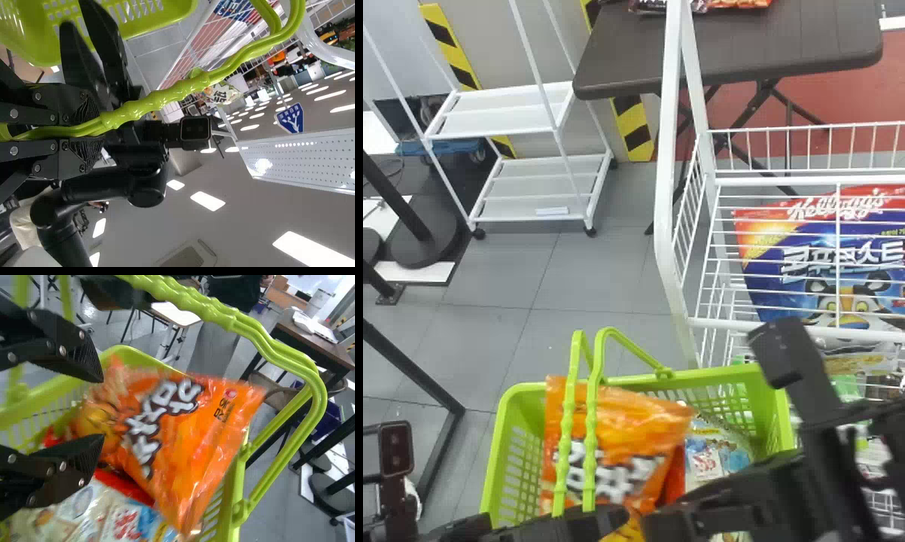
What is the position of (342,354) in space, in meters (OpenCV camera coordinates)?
(0.689, -0.225, 0.918)

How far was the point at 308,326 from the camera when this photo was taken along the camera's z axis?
102.4cm

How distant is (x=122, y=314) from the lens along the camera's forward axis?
2700 millimetres

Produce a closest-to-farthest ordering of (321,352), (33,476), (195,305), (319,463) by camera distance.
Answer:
(33,476)
(195,305)
(321,352)
(319,463)

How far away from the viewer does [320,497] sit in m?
1.61

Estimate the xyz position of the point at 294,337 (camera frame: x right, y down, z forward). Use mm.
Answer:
(460, -283, 874)

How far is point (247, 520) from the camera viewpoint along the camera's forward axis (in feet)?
4.26

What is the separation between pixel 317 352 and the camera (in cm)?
86.3

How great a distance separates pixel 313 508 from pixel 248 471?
1.772ft

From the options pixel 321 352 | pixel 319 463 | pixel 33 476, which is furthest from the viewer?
pixel 319 463

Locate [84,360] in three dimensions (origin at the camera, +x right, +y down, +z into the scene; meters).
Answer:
(-0.063, -0.031, 0.145)

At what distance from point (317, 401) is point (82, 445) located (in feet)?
0.61

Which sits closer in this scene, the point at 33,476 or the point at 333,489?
the point at 33,476

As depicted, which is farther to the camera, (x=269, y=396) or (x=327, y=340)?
(x=269, y=396)

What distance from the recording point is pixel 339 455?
219.5cm

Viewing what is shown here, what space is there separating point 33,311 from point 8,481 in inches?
3.25

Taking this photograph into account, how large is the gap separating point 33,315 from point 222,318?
12.1 centimetres

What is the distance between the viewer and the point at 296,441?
19.8 centimetres

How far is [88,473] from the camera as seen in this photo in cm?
14.8

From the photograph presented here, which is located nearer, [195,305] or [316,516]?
[195,305]

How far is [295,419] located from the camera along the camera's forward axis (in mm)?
1093

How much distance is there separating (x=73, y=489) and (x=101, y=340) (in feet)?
7.32
